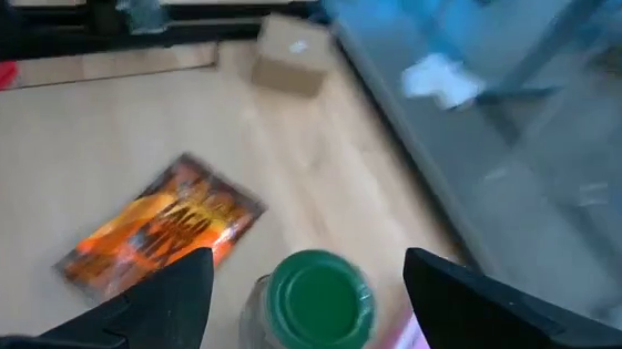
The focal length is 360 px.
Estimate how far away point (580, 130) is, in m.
0.63
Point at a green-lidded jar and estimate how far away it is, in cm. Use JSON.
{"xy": [308, 310], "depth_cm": 12.9}
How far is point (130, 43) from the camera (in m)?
0.54
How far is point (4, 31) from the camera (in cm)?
47.8
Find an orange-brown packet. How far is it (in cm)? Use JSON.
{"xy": [193, 212], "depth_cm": 25.6}
